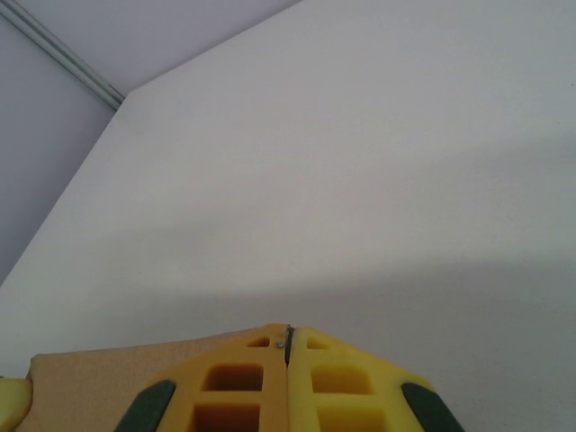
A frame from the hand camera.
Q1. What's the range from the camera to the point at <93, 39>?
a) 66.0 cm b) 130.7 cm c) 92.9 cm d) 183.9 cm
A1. a) 66.0 cm

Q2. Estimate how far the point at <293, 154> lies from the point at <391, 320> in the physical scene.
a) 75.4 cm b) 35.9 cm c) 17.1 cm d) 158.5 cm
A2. c) 17.1 cm

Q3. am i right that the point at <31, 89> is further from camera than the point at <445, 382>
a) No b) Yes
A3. b) Yes

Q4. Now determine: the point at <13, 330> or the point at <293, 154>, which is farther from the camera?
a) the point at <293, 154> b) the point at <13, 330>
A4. b) the point at <13, 330>

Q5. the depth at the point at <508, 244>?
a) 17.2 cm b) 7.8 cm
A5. a) 17.2 cm

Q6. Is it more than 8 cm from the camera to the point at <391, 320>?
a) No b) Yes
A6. b) Yes

